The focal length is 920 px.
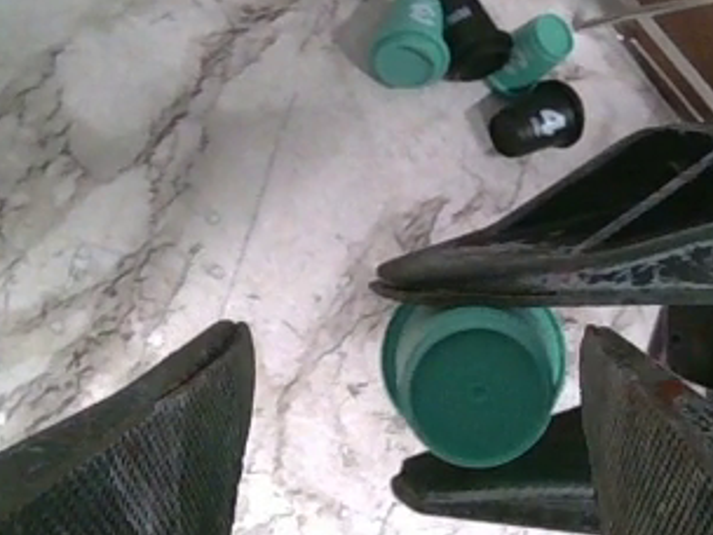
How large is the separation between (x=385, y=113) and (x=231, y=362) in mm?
313

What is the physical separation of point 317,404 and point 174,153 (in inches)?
4.53

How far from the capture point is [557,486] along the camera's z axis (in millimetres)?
167

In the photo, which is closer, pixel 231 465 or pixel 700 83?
pixel 231 465

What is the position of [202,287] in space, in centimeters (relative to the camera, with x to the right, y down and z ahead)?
(-5.9, 0.7, 36.1)

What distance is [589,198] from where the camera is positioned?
0.192 meters

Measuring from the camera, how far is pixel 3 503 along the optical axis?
3.20 inches

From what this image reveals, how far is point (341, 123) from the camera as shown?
1.370 ft

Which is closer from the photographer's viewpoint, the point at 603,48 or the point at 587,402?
the point at 587,402

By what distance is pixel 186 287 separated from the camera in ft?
1.171

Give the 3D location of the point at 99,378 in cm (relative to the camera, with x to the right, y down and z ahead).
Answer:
(-9.0, 3.9, 33.1)

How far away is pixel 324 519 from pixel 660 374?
26.4cm

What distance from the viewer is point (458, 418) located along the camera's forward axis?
0.151 metres

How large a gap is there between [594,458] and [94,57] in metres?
0.291

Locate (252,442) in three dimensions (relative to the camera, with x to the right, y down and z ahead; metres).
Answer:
(-0.039, 0.066, 0.352)

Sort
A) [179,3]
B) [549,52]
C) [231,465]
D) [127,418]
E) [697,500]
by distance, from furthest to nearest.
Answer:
1. [549,52]
2. [179,3]
3. [231,465]
4. [127,418]
5. [697,500]

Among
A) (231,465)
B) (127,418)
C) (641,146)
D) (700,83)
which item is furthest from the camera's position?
(700,83)

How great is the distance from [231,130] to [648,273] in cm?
26.2

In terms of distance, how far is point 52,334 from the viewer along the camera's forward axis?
12.87 inches

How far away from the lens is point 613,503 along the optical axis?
11.8 cm

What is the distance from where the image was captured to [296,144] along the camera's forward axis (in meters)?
0.402

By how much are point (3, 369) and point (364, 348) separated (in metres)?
0.142
